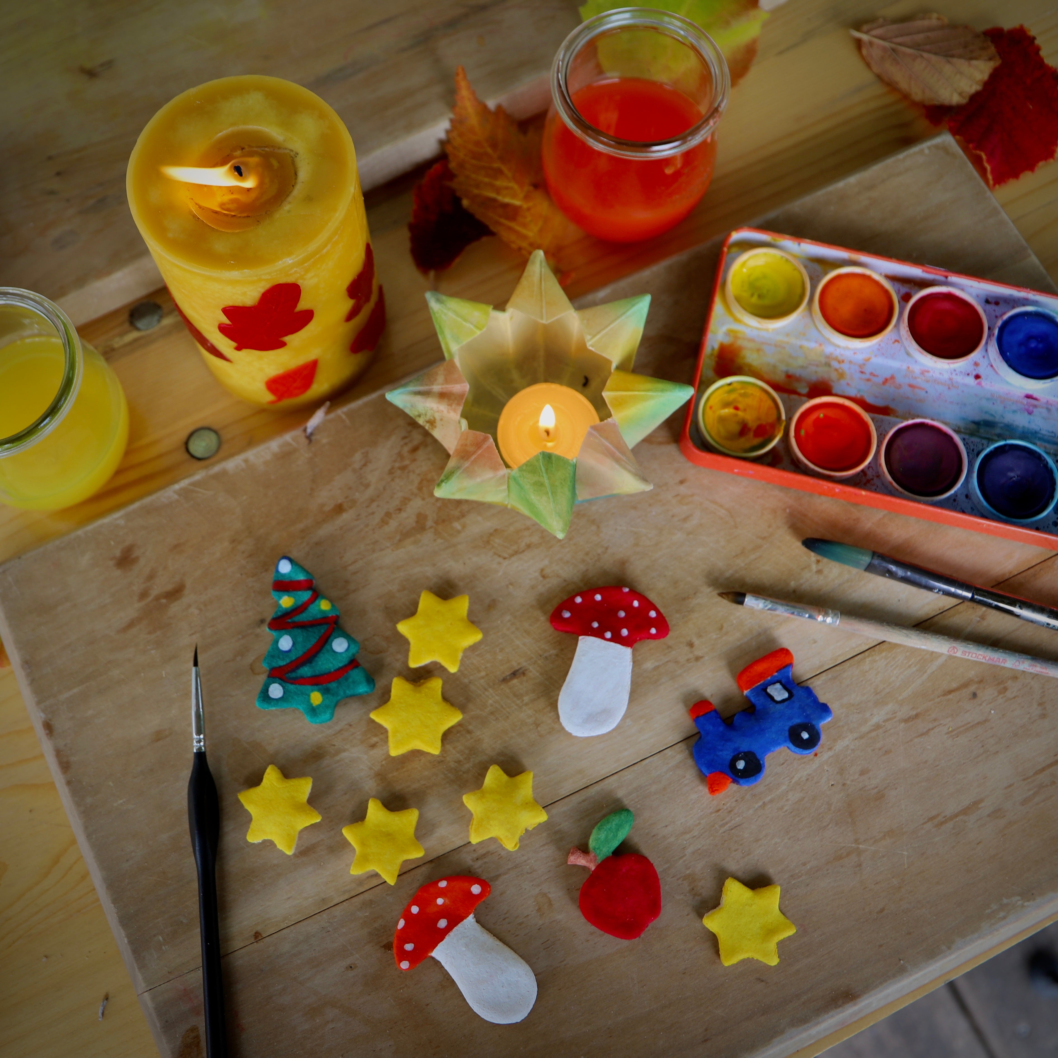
Q: depth from camera for the glass jar with orange liquid at (634, 122)
(Unit: centimeters) Leave out the unit.
A: 46.9
Q: Any idea how wide the red mushroom ornament at (465, 949) is? (Unit: centimeters) Leave out the unit.
A: 4.3
Q: longest dimension the glass jar with orange liquid at (634, 122)
(Unit: centimeters) Leave out the unit.
A: 8.9
Q: Checking: how far is the yellow beeswax candle at (260, 237) from my camera right now? (Unit: centimeters) Leave out the unit.
A: 38.8
Q: How far away from the viewer does the red mushroom ornament at (465, 949) sit? (Unit: centimeters) Leave out the unit.
A: 44.2
Q: How wide is the origami star candle holder where the fingers would close on it? (Unit: centimeters) Leave out the unit.
A: 10.2
